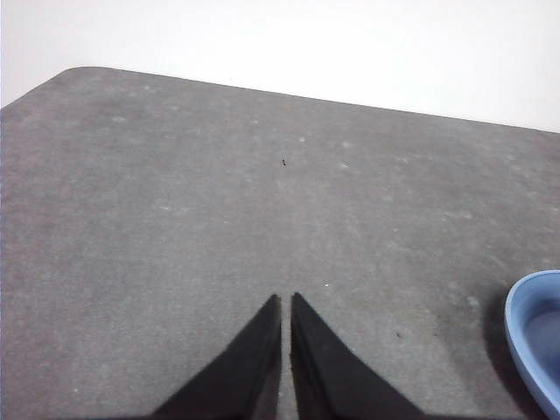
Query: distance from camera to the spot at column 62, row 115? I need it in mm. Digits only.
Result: 487
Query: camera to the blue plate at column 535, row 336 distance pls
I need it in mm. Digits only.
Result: 298
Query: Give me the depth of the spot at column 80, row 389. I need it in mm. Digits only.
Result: 212
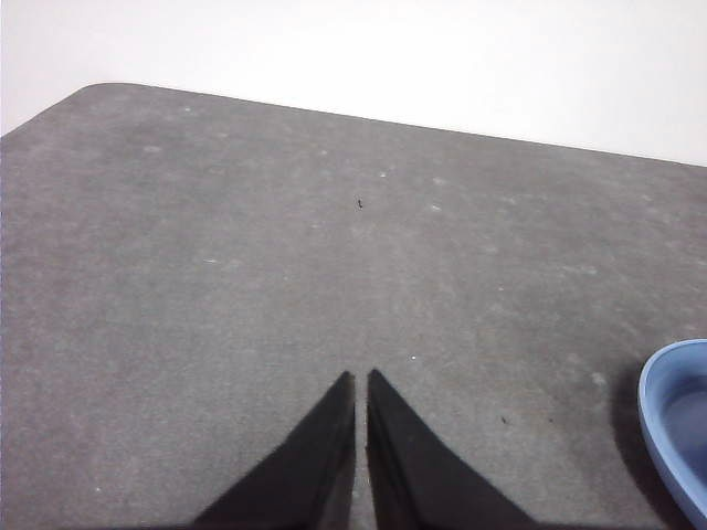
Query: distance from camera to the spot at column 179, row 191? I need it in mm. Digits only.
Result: 443
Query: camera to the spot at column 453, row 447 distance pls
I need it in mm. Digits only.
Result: 259
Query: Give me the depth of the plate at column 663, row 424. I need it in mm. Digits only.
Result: 295
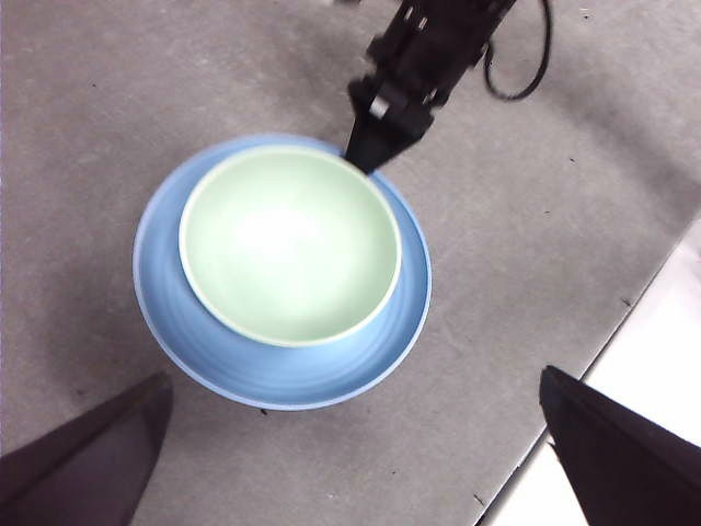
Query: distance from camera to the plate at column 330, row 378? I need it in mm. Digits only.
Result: 320
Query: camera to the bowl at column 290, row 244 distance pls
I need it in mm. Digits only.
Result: 357
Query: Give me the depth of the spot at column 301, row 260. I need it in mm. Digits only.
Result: 355
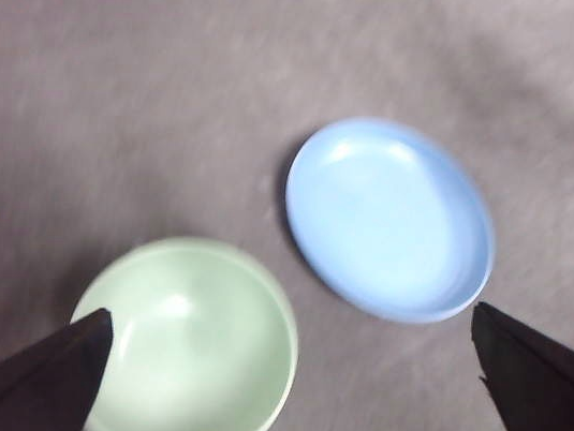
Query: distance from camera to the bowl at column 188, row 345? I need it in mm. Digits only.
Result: 348
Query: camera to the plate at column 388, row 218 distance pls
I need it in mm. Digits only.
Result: 450
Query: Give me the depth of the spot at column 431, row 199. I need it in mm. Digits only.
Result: 474
